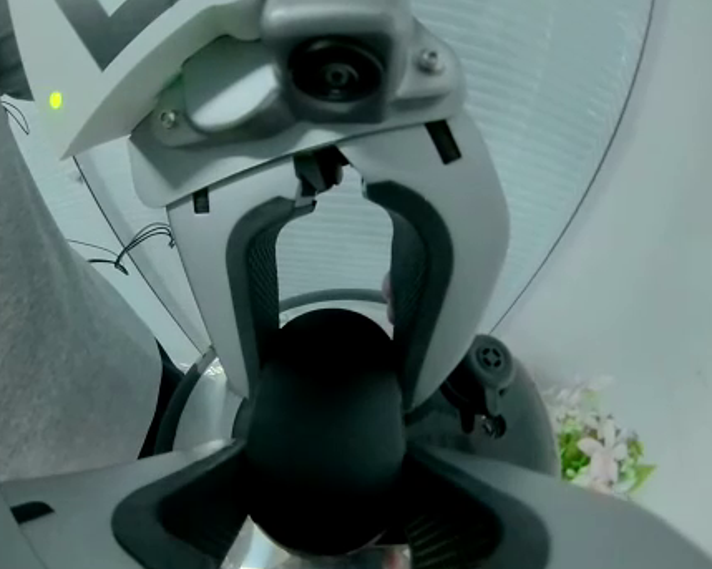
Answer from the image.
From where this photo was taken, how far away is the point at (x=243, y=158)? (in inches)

3.2

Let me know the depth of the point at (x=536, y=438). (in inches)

3.7

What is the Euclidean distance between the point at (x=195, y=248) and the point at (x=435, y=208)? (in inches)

3.8

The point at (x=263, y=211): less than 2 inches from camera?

No

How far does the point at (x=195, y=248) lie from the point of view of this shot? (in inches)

3.7

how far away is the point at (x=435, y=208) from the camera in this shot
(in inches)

3.5

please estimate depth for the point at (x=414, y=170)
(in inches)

3.3

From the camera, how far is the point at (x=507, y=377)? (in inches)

4.1

